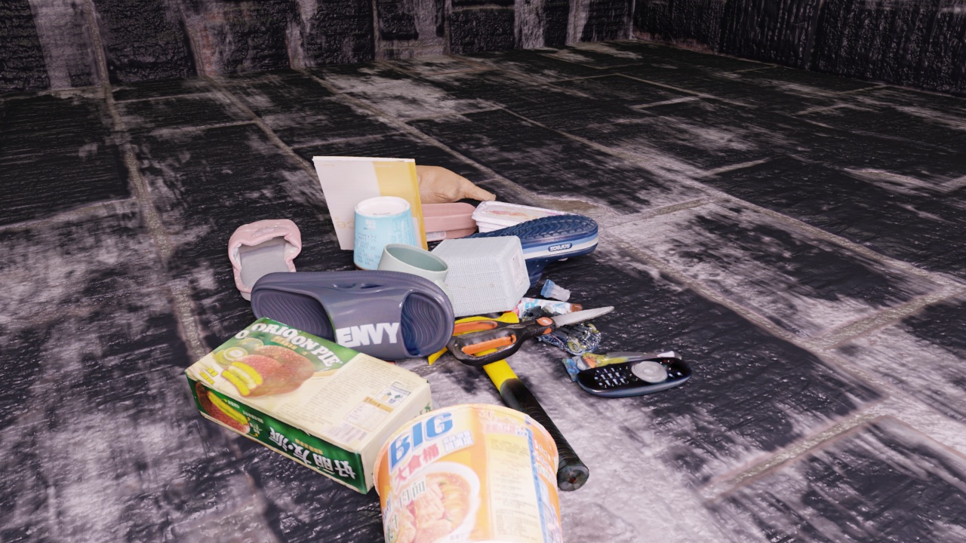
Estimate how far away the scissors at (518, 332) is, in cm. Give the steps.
Opposite edges: (454, 329), (613, 307)
Real size across the line of sight: about 19.5 cm
Apparent size = sqrt((613 - 454)^2 + (329 - 307)^2) = 161 px
Focal length: about 690 px
Depth = focal length * real size / apparent size = 690 * 19.5 / 161 = 83.6 cm
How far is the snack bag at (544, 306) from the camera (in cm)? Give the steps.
Opposite edges: (511, 311), (580, 304)
Real size across the line of sight: about 9.3 cm
Apparent size = sqrt((580 - 511)^2 + (311 - 304)^2) = 69 px
Depth = focal length * real size / apparent size = 690 * 9.3 / 69 = 93.0 cm
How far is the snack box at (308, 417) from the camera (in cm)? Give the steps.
Opposite edges: (186, 370), (431, 407)
Real size across the line of sight: about 25.5 cm
Apparent size = sqrt((431 - 186)^2 + (407 - 370)^2) = 248 px
Depth = focal length * real size / apparent size = 690 * 25.5 / 248 = 70.9 cm
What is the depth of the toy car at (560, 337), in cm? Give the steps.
Opposite edges: (521, 319), (600, 343)
Real size across the line of sight: about 10.3 cm
Apparent size = sqrt((600 - 521)^2 + (343 - 319)^2) = 83 px
Depth = focal length * real size / apparent size = 690 * 10.3 / 83 = 85.6 cm
